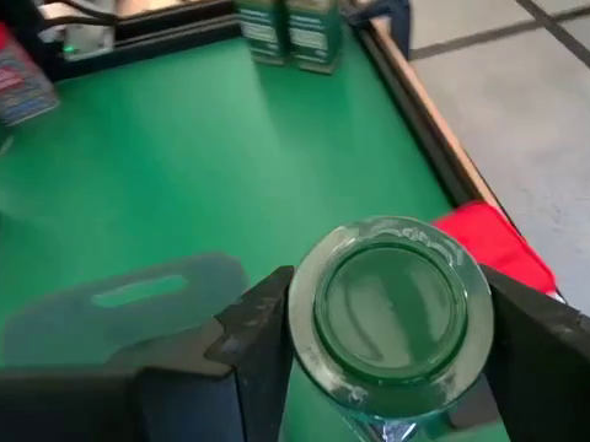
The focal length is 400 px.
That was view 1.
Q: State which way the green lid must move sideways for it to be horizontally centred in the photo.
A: Left
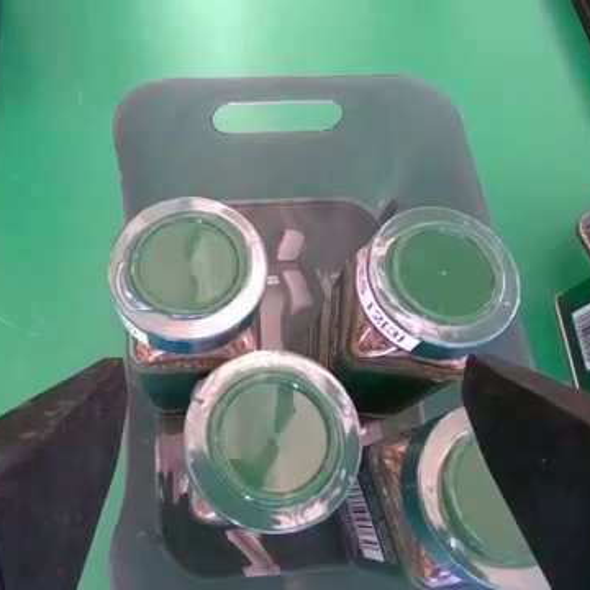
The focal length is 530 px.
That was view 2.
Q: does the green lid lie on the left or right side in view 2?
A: Left
